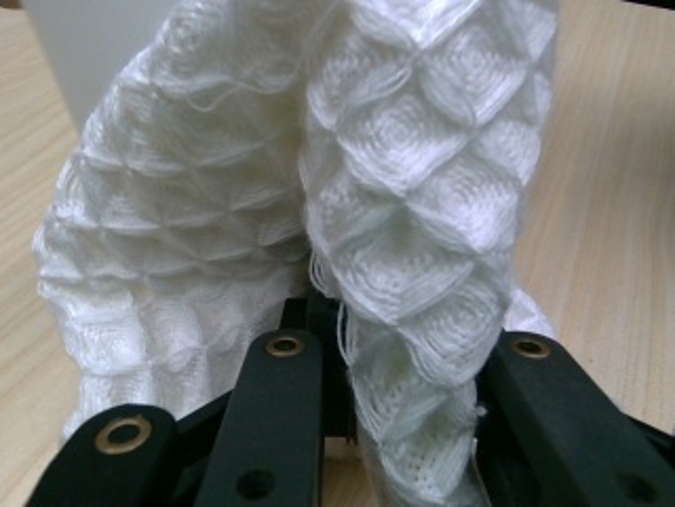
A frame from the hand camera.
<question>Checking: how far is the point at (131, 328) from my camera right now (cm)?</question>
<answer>I'd say 10.7 cm.</answer>
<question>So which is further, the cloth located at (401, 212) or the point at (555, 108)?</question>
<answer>the point at (555, 108)</answer>
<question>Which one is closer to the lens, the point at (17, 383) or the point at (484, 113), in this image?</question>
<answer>The point at (484, 113), by the look of it.</answer>
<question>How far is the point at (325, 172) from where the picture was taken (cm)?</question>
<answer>6.5 cm from the camera.</answer>
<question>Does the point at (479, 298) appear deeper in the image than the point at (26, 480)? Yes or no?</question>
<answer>No</answer>
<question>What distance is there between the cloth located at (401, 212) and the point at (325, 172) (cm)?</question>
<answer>1.2 cm</answer>
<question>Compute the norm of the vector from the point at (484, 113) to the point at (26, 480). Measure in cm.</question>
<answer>They're about 14.4 cm apart.</answer>
